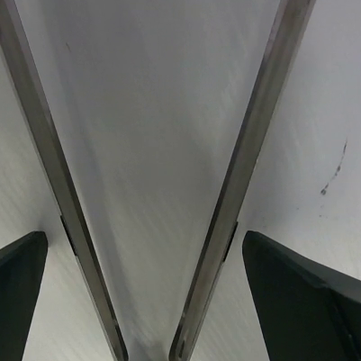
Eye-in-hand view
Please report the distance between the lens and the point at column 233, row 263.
16.1 cm
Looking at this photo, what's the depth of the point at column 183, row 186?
14.3 cm
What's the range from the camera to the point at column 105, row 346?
17.2 cm
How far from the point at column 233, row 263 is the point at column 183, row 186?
4.6 cm
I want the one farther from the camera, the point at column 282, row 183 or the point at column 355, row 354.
the point at column 282, row 183
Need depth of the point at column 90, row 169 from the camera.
13.5 cm
